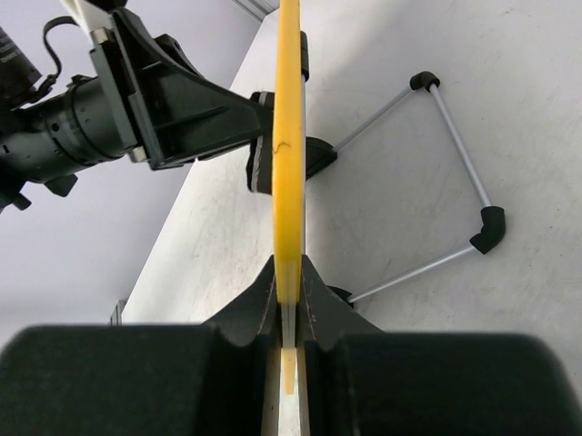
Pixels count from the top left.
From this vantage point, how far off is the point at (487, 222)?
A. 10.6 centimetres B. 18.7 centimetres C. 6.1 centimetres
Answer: B.
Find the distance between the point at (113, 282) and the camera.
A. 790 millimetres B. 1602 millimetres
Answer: A.
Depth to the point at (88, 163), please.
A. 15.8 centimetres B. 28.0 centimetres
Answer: B.
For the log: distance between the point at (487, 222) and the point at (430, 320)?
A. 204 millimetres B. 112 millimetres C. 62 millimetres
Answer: C.
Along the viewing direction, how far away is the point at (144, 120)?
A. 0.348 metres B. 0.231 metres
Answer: B.
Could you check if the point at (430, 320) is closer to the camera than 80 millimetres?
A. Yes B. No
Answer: B.
